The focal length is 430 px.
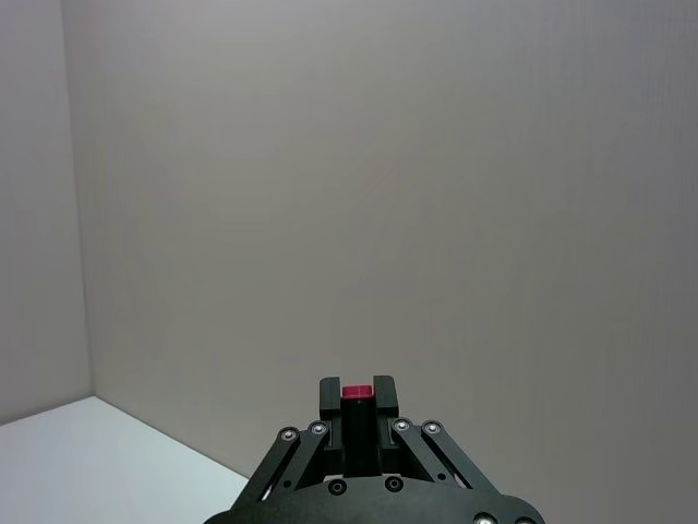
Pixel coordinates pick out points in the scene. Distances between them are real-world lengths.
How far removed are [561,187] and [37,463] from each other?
686 millimetres

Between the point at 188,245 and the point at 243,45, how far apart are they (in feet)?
0.83

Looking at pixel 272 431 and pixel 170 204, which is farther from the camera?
pixel 170 204

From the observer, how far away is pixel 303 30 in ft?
1.38

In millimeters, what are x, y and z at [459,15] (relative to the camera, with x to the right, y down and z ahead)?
(89, -193, 334)

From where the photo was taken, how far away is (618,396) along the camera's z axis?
293 millimetres

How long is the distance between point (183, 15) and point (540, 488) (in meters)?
0.62

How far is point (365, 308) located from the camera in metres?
0.41

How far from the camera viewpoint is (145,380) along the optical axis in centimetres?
65.9

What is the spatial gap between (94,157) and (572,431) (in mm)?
740

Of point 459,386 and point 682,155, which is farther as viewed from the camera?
point 459,386

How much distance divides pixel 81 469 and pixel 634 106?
0.69m

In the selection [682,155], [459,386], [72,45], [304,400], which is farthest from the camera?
[72,45]

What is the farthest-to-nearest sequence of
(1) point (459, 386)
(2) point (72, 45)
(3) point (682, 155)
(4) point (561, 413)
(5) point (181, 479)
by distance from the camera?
1. (2) point (72, 45)
2. (5) point (181, 479)
3. (1) point (459, 386)
4. (4) point (561, 413)
5. (3) point (682, 155)

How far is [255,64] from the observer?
0.46 meters

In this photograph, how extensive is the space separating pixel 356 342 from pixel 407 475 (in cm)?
29.3

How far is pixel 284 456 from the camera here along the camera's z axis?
131 mm

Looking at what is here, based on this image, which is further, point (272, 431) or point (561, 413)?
point (272, 431)

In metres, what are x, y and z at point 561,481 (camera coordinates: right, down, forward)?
(0.162, 0.166, 0.321)

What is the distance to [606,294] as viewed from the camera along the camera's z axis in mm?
292

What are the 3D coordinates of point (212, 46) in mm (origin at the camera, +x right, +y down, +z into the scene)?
(-156, -252, 497)

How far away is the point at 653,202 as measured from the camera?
10.66 inches

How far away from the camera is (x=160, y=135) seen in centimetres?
57.0
